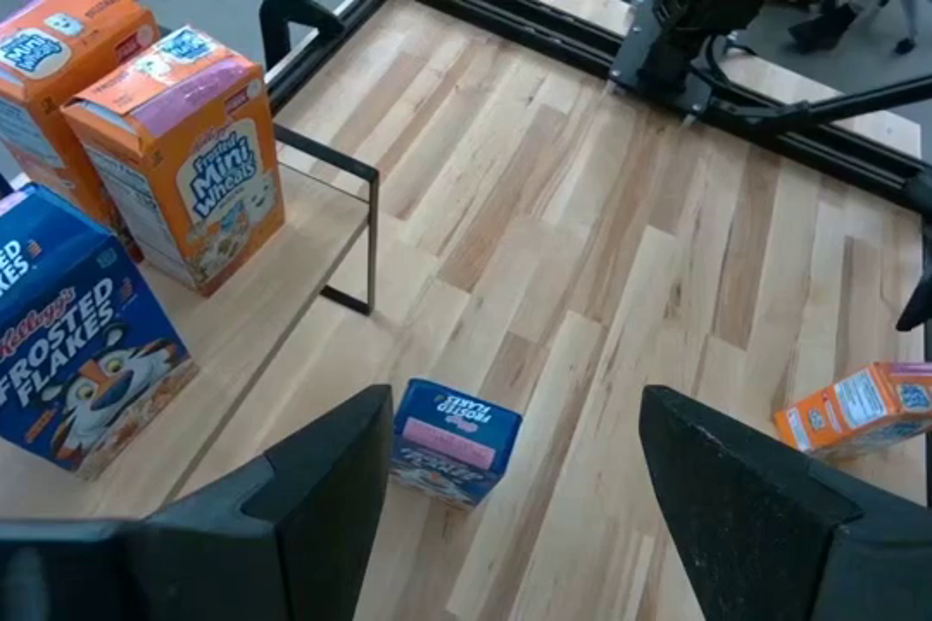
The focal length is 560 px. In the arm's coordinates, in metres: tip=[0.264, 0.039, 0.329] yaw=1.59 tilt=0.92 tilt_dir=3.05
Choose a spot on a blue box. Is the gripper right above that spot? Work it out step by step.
Blue box: at (454, 439)
Going straight down, the gripper lands at: (418, 594)
Gap right in the picture: about 0.009 m
Gap up in the picture: about 0.071 m
Picture right, in the arm's axes = (cos(yaw), sin(yaw)) = (cos(1.59), sin(1.59)) = (-0.019, 1.000)
Picture up, in the arm's axes = (-sin(yaw), cos(yaw)) = (-1.000, -0.019)
Move = gap right * picture right + gap up * picture up = 0.009 * (-0.019, 1.000) + 0.071 * (-1.000, -0.019) = (-0.071, 0.008) m
Target = tip + move = (0.264, 0.039) + (-0.071, 0.008) = (0.193, 0.047) m
Distance to move = sqrt((-0.071)^2 + 0.008^2) = 0.071 m
Lined up (within 0.02 m)? 0.071 >= 0.02, so no
